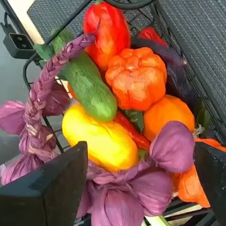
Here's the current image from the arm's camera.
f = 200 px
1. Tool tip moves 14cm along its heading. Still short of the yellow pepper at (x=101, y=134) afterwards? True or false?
false
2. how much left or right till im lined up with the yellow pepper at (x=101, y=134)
left by 36mm
